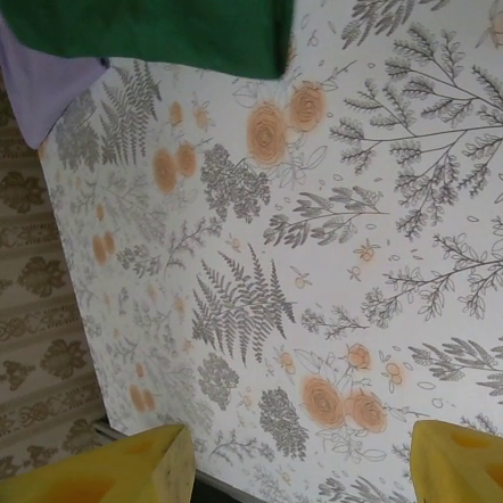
how far is the flowery table cover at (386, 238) in front of gripper along the direction its pointing
(Unit: centimeters)
Answer: About 16.8 centimetres.
Tell me the sideways distance I'd have to cover to line up with the flowery table cover. (Unit: centimeters)
Answer: 5.1 centimetres to the right.
